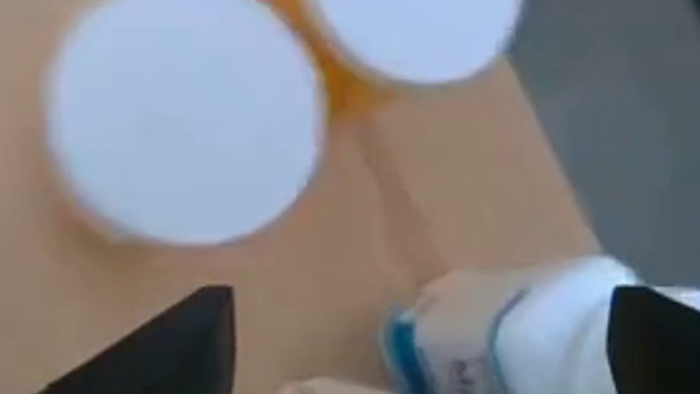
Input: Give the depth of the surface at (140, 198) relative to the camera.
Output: Approximately 12.3 cm.
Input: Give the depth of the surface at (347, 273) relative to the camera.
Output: Approximately 20.7 cm.
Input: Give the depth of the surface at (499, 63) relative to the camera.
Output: Approximately 23.3 cm.
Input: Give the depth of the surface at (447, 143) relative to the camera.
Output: Approximately 22.4 cm.
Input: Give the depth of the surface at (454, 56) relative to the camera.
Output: Approximately 14.6 cm.
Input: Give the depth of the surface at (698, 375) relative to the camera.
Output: Approximately 8.6 cm.
